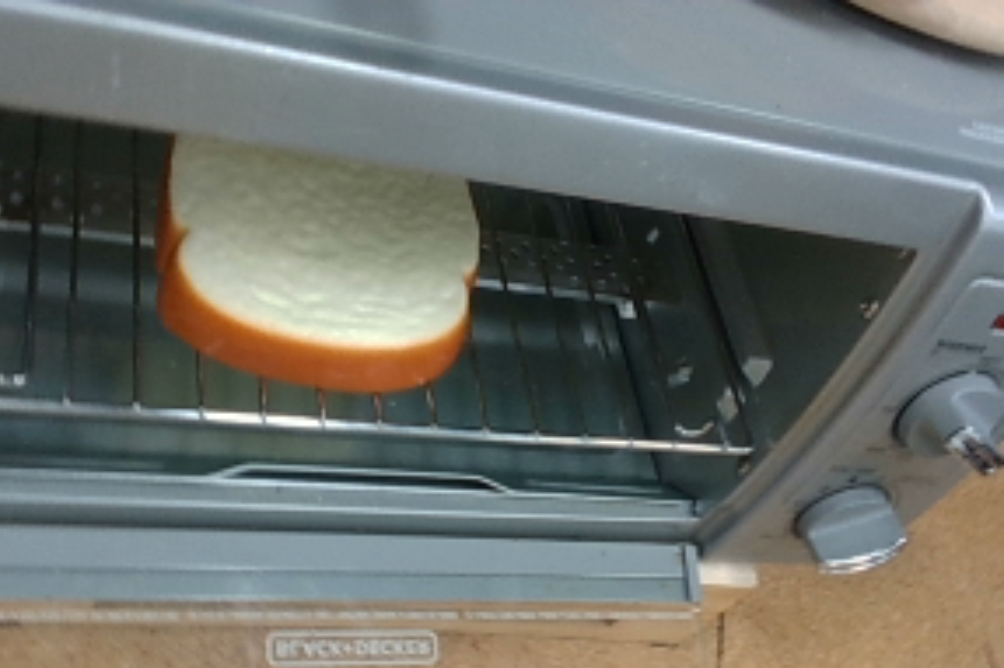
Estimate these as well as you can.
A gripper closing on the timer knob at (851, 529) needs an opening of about 1.4 inches.
